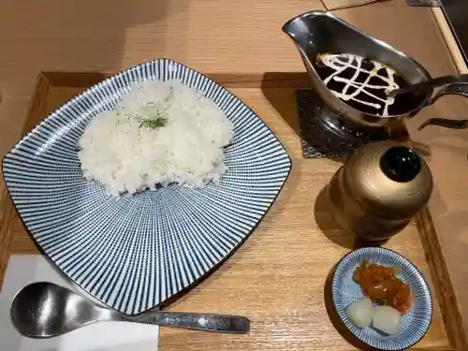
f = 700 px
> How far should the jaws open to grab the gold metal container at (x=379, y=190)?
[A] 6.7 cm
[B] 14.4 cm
[A] 6.7 cm
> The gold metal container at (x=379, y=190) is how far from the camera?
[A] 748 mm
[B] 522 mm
[B] 522 mm
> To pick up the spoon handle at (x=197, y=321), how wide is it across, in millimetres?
12 mm
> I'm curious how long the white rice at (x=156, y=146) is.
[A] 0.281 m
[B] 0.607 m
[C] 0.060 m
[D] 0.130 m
[D] 0.130 m
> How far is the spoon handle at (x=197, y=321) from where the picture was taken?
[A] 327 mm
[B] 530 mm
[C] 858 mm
[B] 530 mm
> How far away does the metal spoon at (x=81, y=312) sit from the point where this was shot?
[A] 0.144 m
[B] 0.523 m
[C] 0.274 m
[B] 0.523 m
